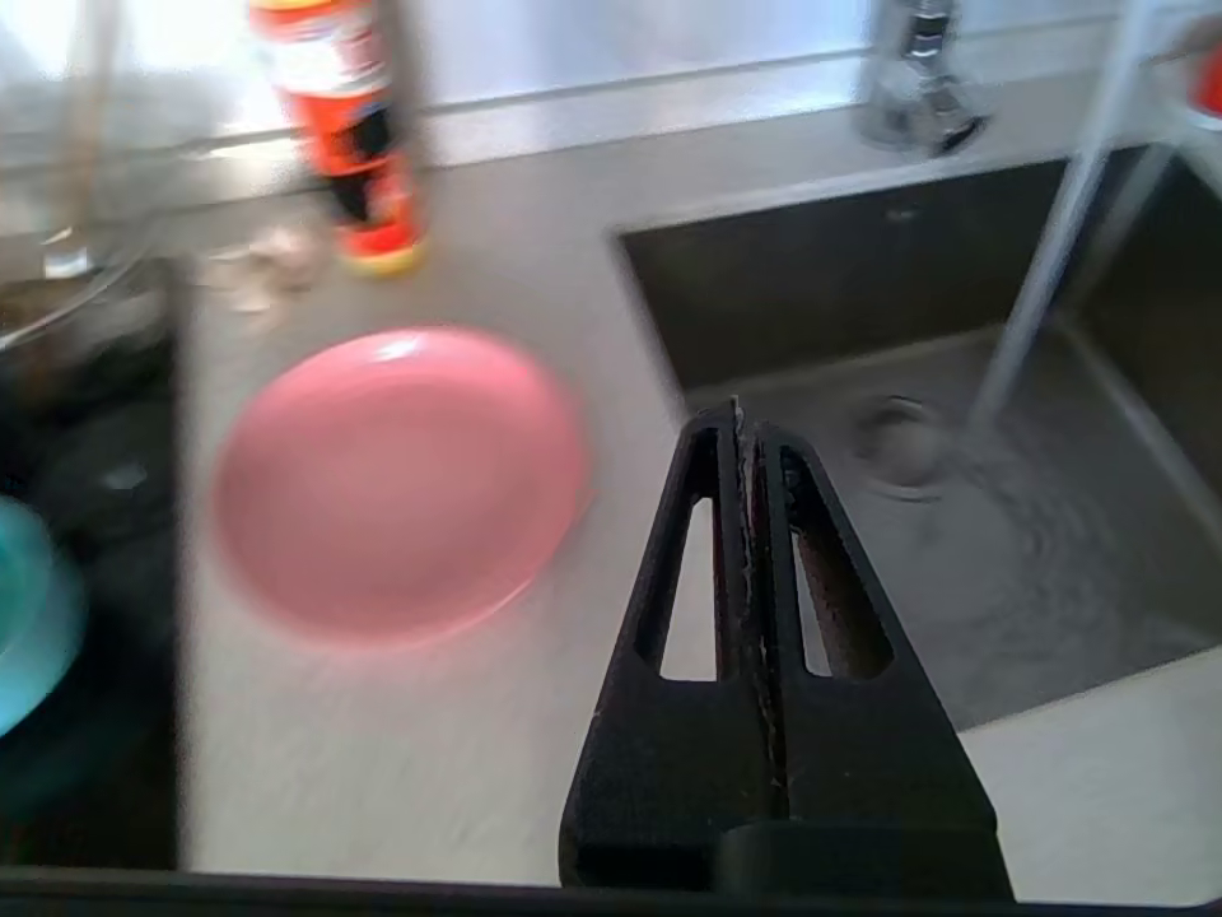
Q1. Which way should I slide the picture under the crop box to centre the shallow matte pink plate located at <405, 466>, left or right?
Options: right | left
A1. right

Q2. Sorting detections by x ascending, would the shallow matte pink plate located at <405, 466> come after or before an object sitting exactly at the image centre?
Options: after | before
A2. before

